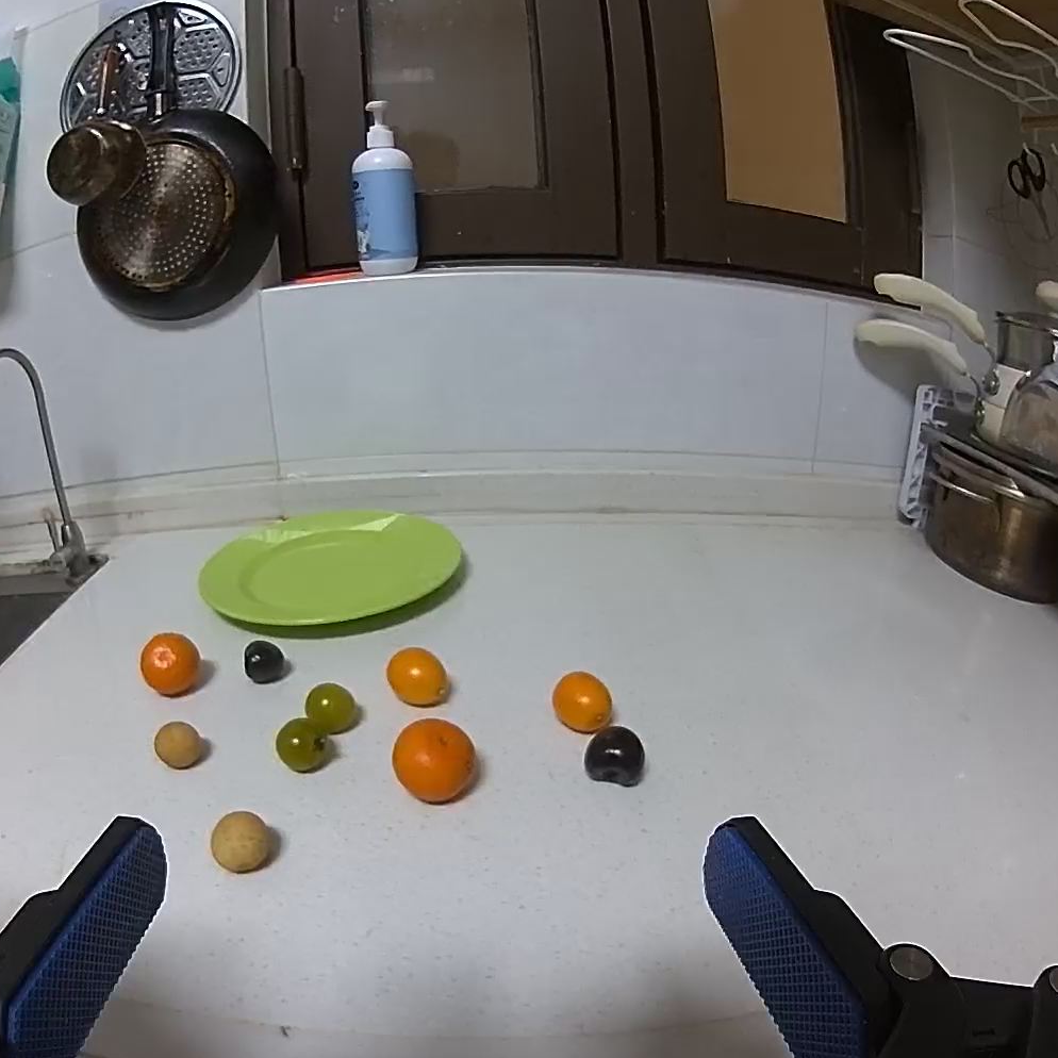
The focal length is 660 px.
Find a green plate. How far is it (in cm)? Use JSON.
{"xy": [321, 568], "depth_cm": 55.5}
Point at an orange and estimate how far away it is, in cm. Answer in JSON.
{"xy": [434, 750], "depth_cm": 30.4}
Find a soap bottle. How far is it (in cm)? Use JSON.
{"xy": [386, 242], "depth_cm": 55.3}
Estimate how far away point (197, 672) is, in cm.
40.6
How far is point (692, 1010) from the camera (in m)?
0.204
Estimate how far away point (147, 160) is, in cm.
46.0
